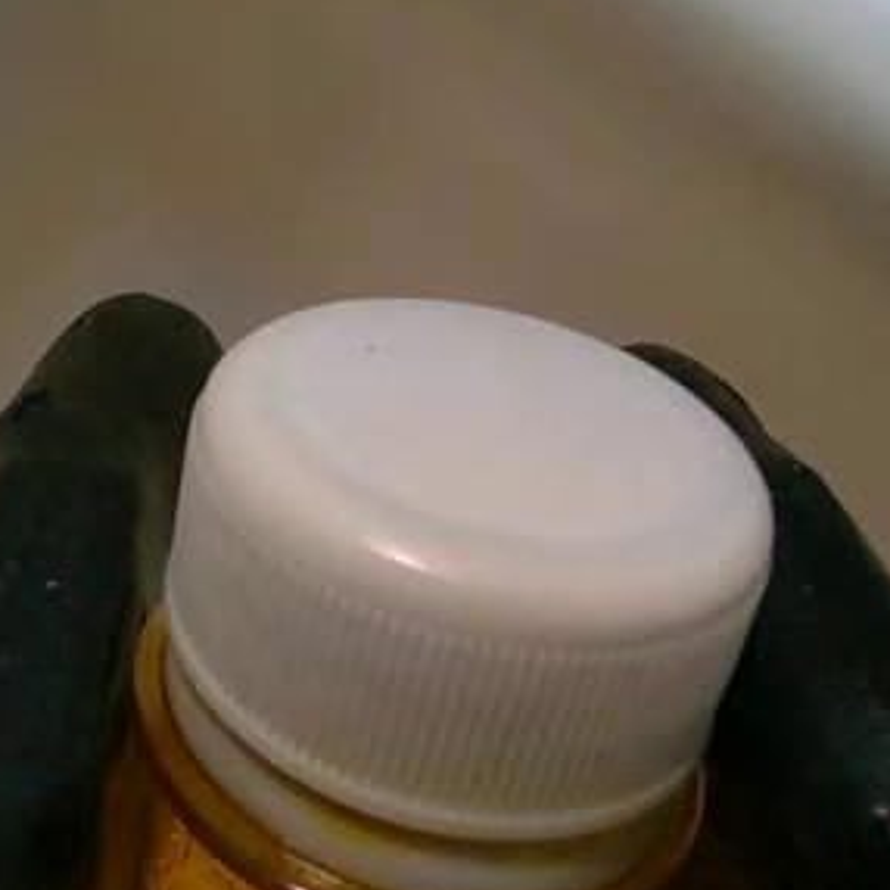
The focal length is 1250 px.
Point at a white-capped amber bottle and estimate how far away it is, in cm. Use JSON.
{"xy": [468, 571], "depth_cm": 5.5}
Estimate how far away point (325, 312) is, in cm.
7.2
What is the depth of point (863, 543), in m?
0.071
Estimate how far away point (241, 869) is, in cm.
5.9
